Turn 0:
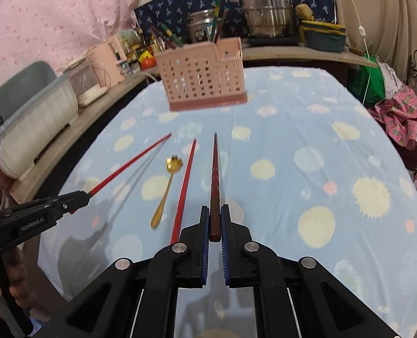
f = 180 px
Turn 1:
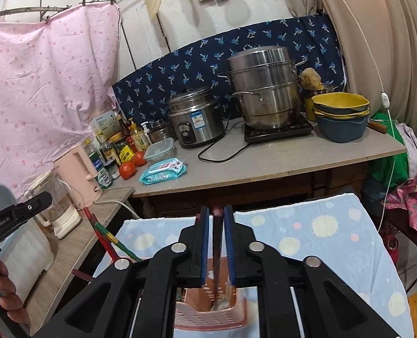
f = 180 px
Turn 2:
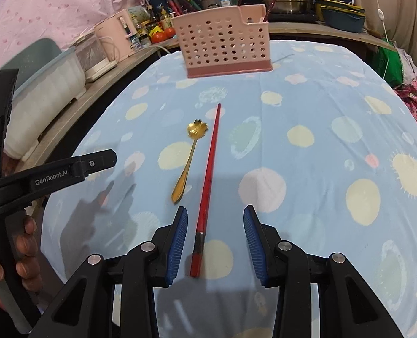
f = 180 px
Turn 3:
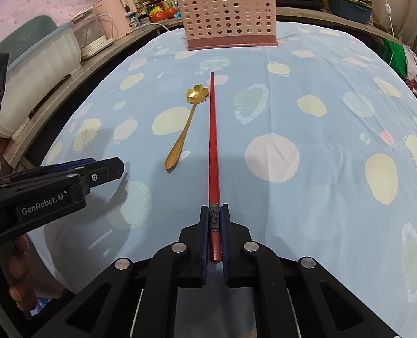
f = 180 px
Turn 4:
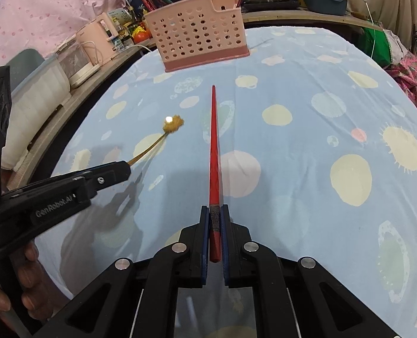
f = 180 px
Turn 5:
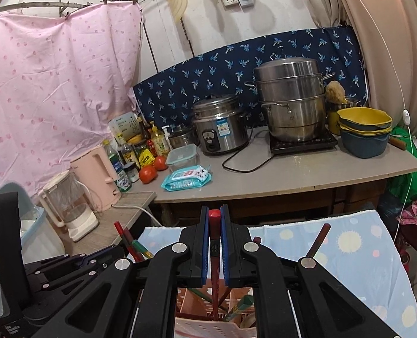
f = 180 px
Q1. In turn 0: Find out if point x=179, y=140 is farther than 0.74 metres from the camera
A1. no

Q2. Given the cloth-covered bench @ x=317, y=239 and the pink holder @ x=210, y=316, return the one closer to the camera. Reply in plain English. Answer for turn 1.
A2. Of the cloth-covered bench @ x=317, y=239 and the pink holder @ x=210, y=316, nearest the camera position is the pink holder.

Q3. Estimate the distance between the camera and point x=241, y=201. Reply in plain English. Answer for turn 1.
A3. From the lens, point x=241, y=201 is about 0.72 metres away.

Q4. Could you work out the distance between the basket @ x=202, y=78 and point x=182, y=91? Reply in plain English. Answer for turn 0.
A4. A straight line from the basket @ x=202, y=78 to point x=182, y=91 would be 0.06 metres long.

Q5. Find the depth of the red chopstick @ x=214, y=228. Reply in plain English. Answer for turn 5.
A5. The estimated depth of the red chopstick @ x=214, y=228 from the camera is 0.11 metres.

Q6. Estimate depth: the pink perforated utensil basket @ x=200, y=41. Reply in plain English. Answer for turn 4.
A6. The camera's distance to the pink perforated utensil basket @ x=200, y=41 comes out to 0.29 metres.

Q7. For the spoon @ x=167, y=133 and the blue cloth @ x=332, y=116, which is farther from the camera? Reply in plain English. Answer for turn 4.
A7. Measured from the camera, the farther of the spoon @ x=167, y=133 and the blue cloth @ x=332, y=116 is the spoon.

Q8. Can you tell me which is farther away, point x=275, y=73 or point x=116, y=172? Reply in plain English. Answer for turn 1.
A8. For point x=275, y=73 versus point x=116, y=172, the deeper object is point x=116, y=172.

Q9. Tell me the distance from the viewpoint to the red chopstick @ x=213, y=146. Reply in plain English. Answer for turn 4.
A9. Along the camera's viewing axis, the red chopstick @ x=213, y=146 is 0.17 metres out.

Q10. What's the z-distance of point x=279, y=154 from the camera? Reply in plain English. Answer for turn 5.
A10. The distance from the camera to point x=279, y=154 is 0.71 metres.

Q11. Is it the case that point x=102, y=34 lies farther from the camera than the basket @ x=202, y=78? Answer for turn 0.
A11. yes

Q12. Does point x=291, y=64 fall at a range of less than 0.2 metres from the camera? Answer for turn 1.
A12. no

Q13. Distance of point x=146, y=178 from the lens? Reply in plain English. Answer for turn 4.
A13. The distance between the lens and point x=146, y=178 is 0.19 metres.

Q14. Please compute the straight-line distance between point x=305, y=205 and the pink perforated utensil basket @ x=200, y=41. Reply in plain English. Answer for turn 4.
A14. Point x=305, y=205 and the pink perforated utensil basket @ x=200, y=41 sit about 0.34 metres from each other.

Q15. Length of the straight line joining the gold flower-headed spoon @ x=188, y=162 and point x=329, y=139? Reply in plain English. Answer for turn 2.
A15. Going straight from the gold flower-headed spoon @ x=188, y=162 to point x=329, y=139 covers 0.17 metres.

